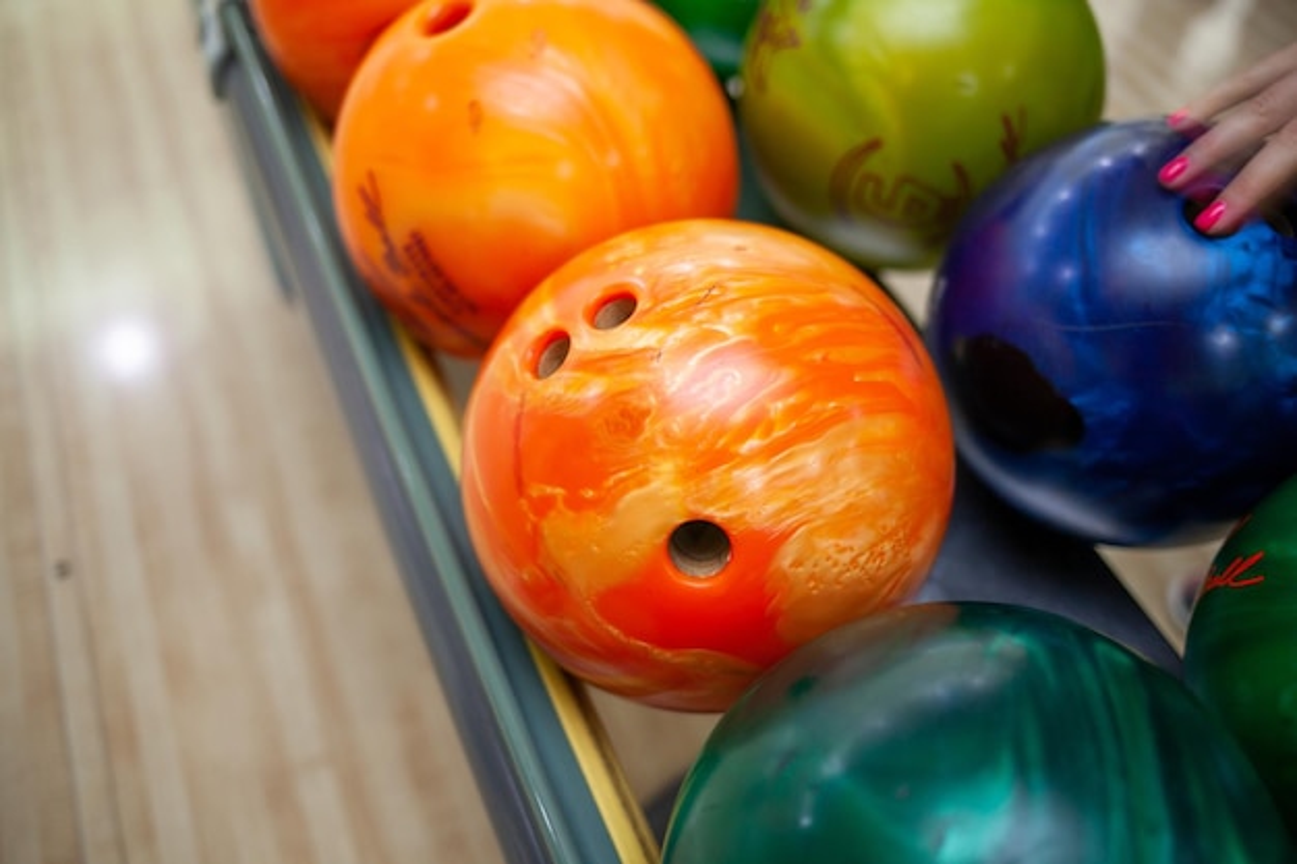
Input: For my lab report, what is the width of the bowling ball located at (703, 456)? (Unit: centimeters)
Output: 21.6 centimeters
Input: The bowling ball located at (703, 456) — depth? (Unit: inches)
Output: 26.5 inches
